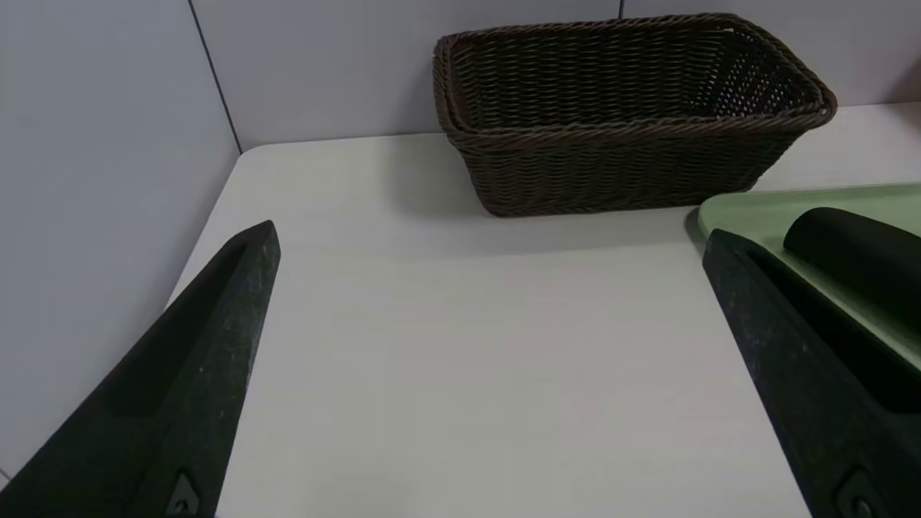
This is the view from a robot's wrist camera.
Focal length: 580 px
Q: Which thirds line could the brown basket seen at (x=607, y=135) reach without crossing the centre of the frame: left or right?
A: right
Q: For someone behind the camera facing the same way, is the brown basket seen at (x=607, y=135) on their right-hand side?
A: yes
